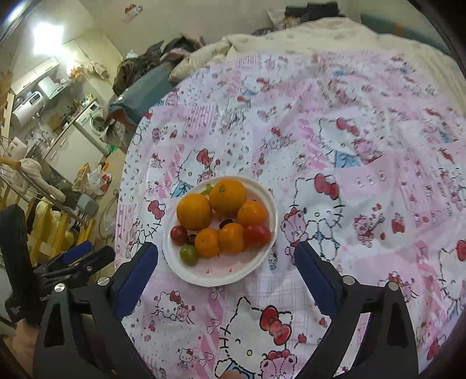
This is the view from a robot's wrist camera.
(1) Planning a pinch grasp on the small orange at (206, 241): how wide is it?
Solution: 0.039 m
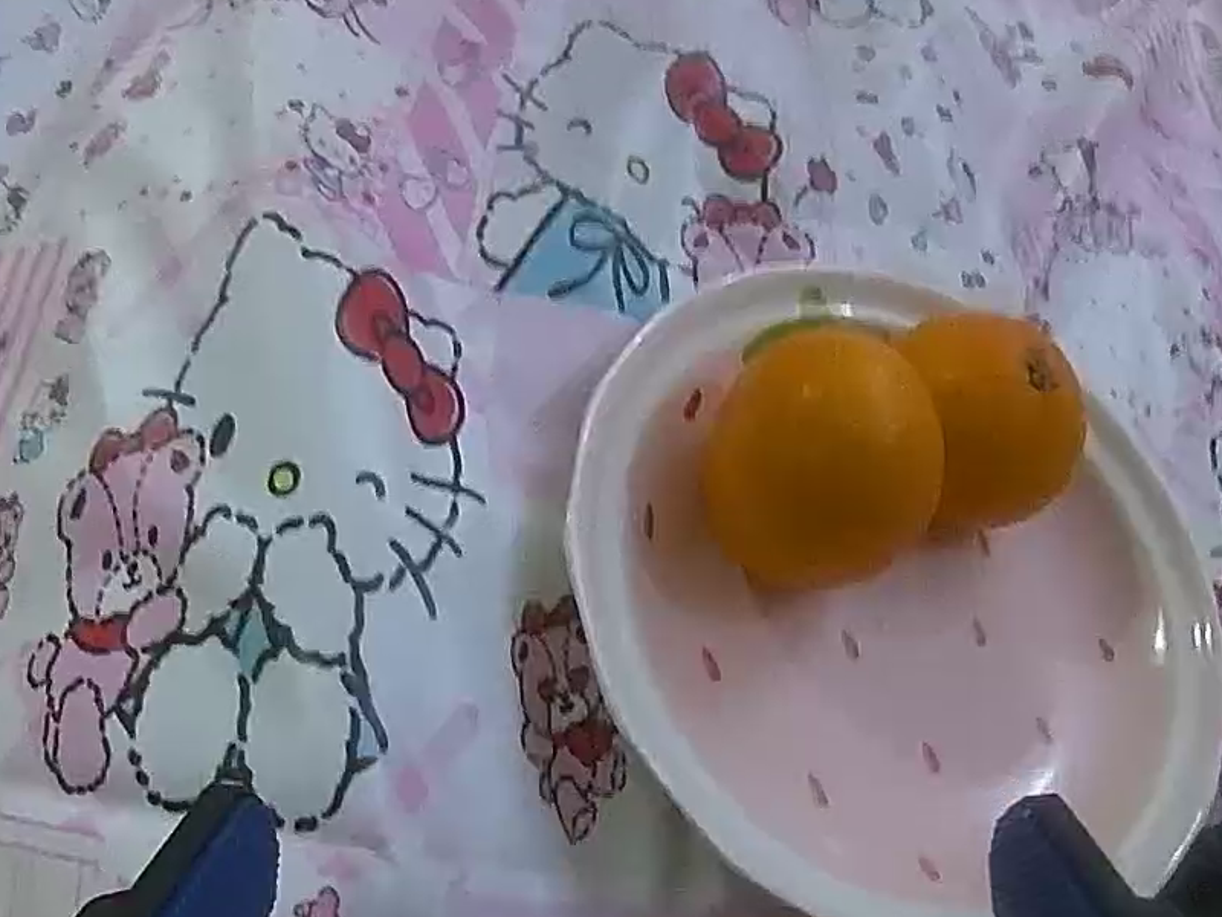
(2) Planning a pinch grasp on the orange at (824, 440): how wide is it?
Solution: 0.056 m
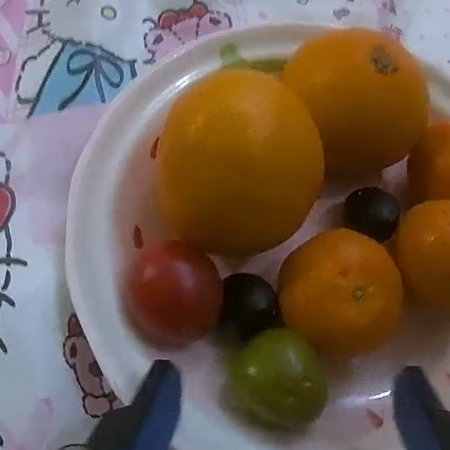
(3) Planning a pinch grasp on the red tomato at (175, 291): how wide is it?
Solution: 0.030 m
